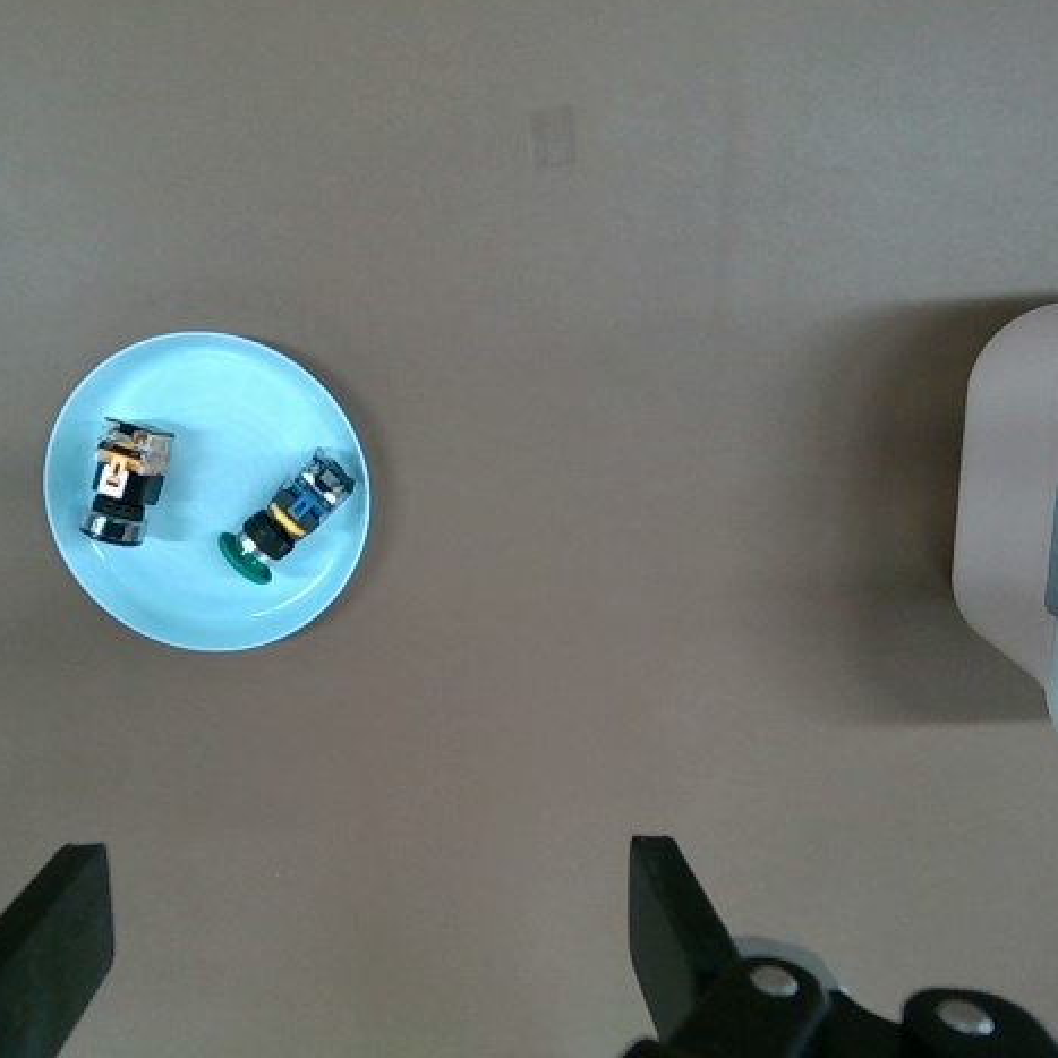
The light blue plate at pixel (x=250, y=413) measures 18.5 centimeters across.
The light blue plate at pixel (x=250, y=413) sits 50.0 centimeters from the camera.
